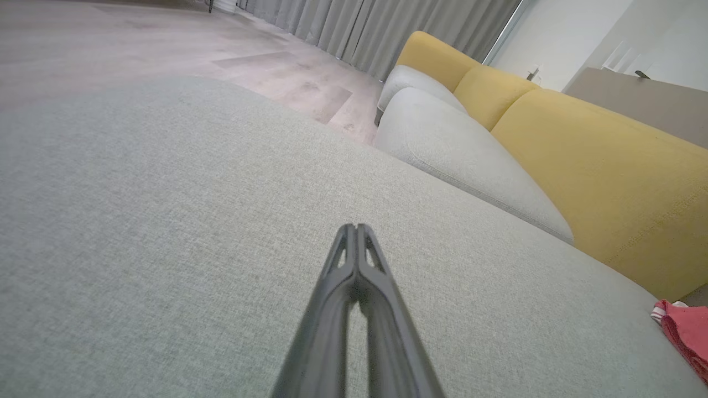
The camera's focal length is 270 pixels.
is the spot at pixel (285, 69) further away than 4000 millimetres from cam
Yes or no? No.
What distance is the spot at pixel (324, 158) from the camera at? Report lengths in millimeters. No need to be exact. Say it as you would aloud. Three hundred seventeen millimetres.
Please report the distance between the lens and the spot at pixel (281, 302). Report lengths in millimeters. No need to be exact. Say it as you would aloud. One hundred fifty-nine millimetres.
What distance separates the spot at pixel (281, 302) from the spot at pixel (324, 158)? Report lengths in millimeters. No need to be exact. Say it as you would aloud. One hundred ninety-five millimetres.
